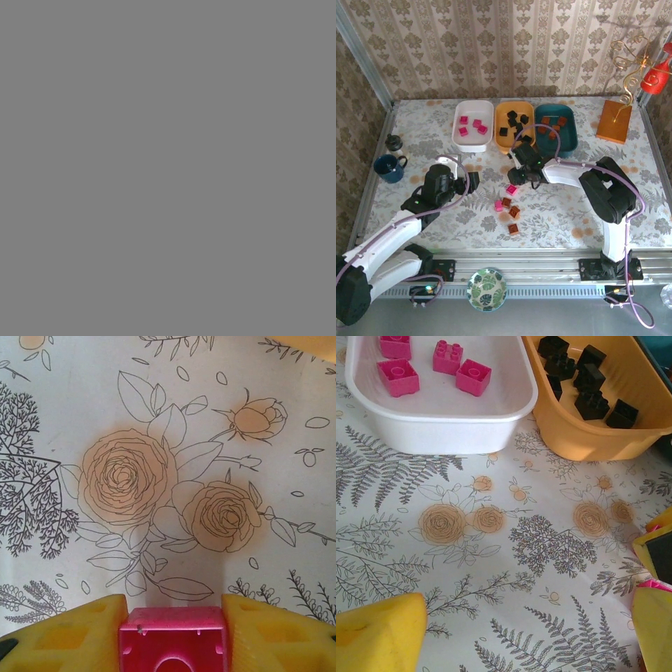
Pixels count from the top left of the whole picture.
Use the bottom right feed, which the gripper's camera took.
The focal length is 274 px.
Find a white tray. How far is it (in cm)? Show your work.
Pixel: (437, 431)
Edges: (352, 395), (537, 395)
Apparent size = 537 - 352 = 185 px
True size ≈ 15.3 cm
Distance = focal length · true size / apparent size = 274 · 15.3 / 185 = 22.7 cm
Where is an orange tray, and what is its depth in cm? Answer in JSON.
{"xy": [598, 440], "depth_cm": 27.2}
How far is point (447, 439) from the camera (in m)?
0.246
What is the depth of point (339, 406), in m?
0.275
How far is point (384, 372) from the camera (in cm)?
28.9
